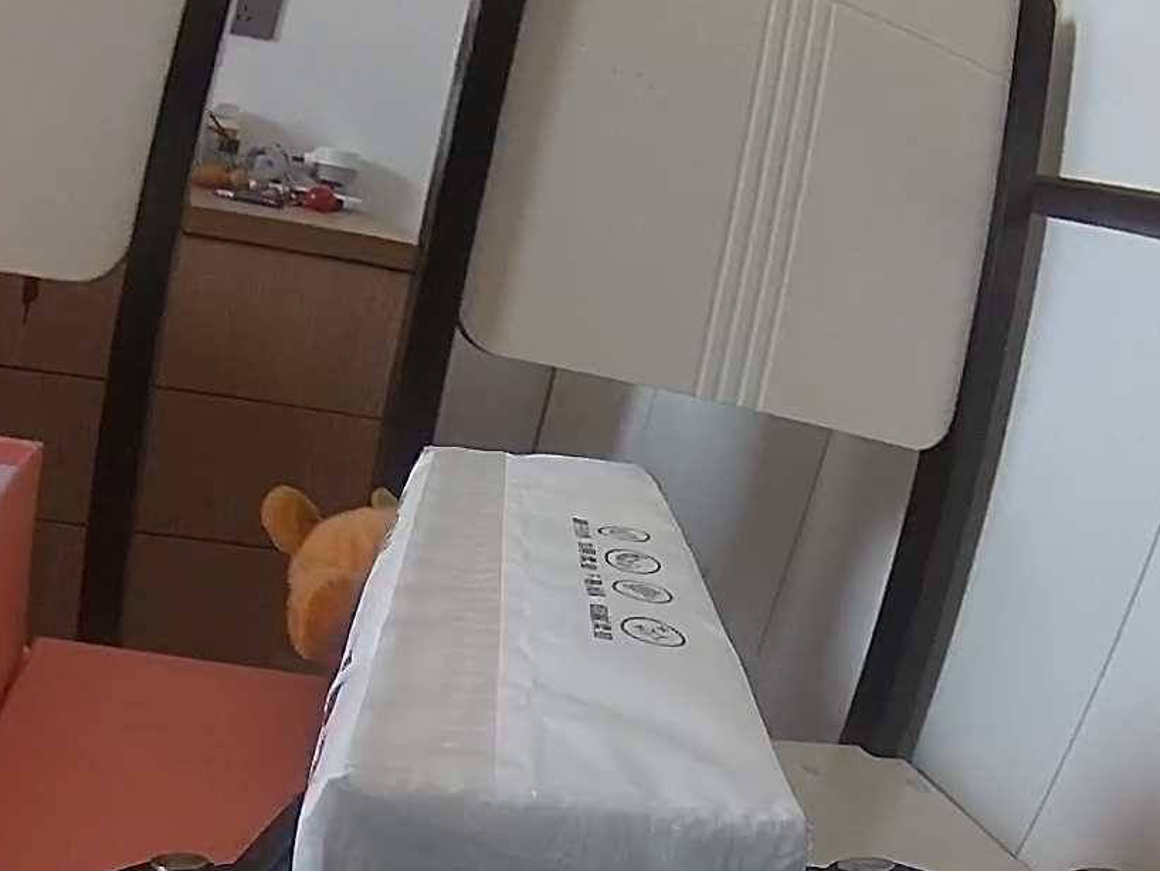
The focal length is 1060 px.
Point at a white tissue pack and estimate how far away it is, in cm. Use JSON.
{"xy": [550, 839], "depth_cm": 9.5}
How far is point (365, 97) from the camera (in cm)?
124.6
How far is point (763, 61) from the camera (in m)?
0.49
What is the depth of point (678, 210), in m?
0.50
